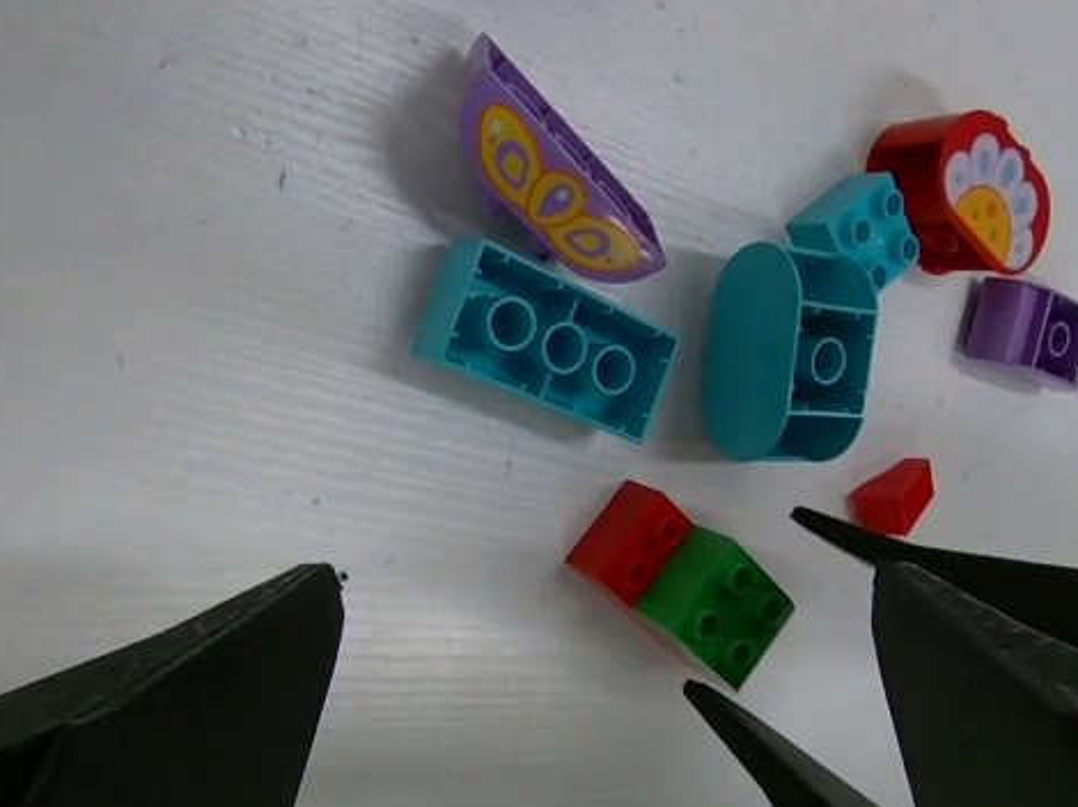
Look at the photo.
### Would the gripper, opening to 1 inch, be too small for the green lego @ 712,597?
Yes.

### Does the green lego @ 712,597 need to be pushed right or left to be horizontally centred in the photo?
Left.

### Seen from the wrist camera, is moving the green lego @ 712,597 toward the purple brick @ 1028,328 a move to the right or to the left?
Right.

